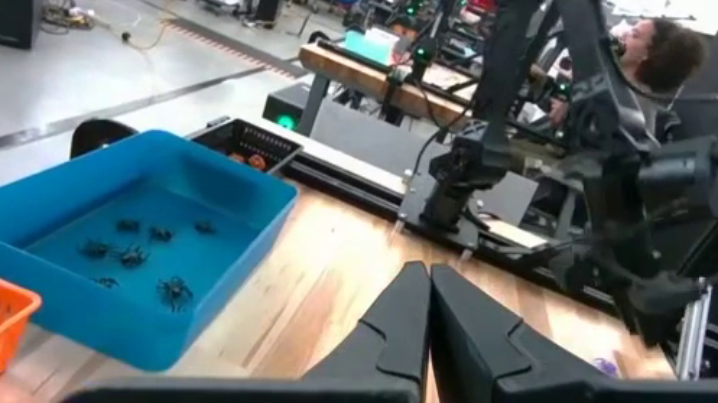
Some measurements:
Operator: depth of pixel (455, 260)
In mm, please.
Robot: around 657 mm
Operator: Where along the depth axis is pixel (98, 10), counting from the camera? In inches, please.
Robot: around 163.5 in
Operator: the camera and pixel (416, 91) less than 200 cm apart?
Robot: yes
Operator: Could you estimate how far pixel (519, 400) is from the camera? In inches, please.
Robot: around 2.0 in
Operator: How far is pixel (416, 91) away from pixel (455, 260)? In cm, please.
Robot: around 111.8 cm
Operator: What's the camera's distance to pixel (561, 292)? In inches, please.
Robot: around 26.4 in
